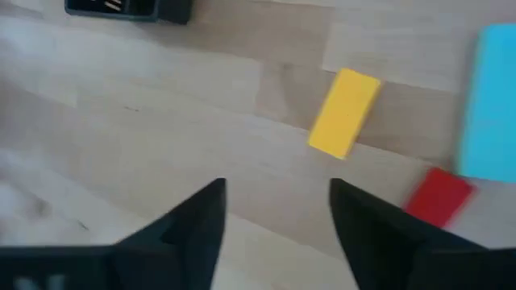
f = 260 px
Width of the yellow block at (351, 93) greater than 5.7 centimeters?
No
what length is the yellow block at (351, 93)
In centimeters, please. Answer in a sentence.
In real life, the yellow block at (351, 93) is about 5.8 centimeters long.
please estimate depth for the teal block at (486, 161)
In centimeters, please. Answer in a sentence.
The z-distance from the camera to the teal block at (486, 161) is 15.1 centimeters.
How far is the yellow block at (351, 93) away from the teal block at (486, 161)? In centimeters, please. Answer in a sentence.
The segment joining the yellow block at (351, 93) and the teal block at (486, 161) has a length of 8.7 centimeters.
